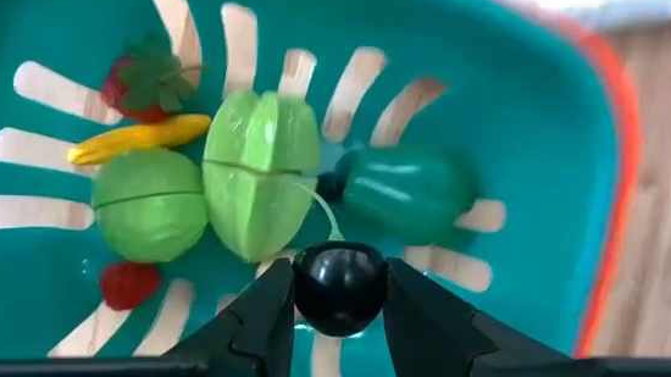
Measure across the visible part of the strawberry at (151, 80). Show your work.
Real size ≈ 3.4 cm
Endpoints: (129, 116), (170, 51)
Size in pixels = sqrt((170 - 129)^2 + (116 - 51)^2) = 77 px
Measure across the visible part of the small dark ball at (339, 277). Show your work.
Real size ≈ 2.4 cm
Endpoints: (339, 242), (339, 336)
Size in pixels = 336 - 242 = 94 px
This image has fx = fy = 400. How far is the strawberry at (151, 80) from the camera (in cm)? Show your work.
Depth = focal length * real size / size in pixels = 400 * 3.4 / 77 = 17.7 cm
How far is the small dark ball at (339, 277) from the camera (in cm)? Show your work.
Depth = focal length * real size / size in pixels = 400 * 2.4 / 94 = 10.2 cm
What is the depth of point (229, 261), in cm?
20.4
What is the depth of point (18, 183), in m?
0.161
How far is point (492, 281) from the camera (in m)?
0.165
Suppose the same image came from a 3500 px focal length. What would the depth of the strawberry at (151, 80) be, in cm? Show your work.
Depth = focal length * real size / size in pixels = 3500 * 3.4 / 77 = 154.5 cm
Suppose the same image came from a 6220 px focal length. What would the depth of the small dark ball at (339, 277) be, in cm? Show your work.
Depth = focal length * real size / size in pixels = 6220 * 2.4 / 94 = 158.8 cm
